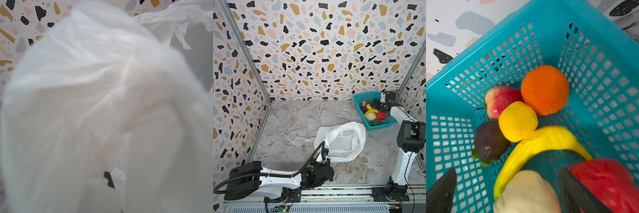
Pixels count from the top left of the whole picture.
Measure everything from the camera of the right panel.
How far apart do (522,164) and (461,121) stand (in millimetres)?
137

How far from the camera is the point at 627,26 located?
257 millimetres

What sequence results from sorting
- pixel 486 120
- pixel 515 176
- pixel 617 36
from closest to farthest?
pixel 617 36 → pixel 515 176 → pixel 486 120

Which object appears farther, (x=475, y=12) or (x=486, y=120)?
(x=486, y=120)

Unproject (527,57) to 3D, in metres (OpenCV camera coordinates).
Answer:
(-0.010, -0.079, 0.210)

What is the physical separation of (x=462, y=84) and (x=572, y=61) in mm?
180

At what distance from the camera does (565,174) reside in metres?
0.092

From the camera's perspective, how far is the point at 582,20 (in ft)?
0.455

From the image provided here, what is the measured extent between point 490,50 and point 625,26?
25.0 cm

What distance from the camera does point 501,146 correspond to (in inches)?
7.04

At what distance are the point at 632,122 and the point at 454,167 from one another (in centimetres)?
22.5

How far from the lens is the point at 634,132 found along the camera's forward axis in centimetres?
14.5

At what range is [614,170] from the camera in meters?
0.137

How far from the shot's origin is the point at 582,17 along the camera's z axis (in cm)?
13.7

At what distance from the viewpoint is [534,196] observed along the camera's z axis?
0.447 feet

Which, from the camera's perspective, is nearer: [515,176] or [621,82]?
[621,82]

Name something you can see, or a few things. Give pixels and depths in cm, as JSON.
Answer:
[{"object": "teal basket", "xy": [616, 55], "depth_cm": 12.4}]

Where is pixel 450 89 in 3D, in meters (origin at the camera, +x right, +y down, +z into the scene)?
(-0.144, -0.028, 0.186)
